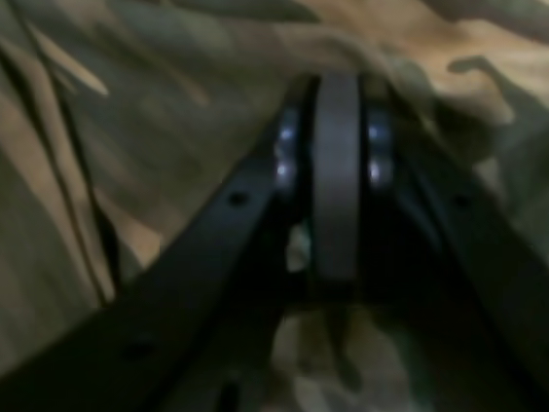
Measure the straight-line distance from the spot at x=265, y=151 to the spot at x=542, y=278. [millimetres]
=> 50
Measure the straight-line distance from the spot at x=502, y=378 to the spot at x=333, y=132. [millimetres]
=> 49
Measure the straight-line distance from the spot at x=498, y=410 to the spot at x=394, y=196. [millimetres]
=> 37
Distance to the spot at x=265, y=151 exceeds distance to the spot at x=502, y=378 by how much (millimetres)?
=> 36
Distance of the spot at x=333, y=132 from the lens (millimetres)?
=> 92
Quick one: depth of the spot at x=498, y=410 (millimetres)?
=> 61
What distance is the spot at x=540, y=311 from the camera at (millimetres)?
=> 60
I'm trying to figure out if the spot at x=394, y=196 or the spot at x=542, y=278 is closer to the camera. Which?
=> spot at x=542, y=278
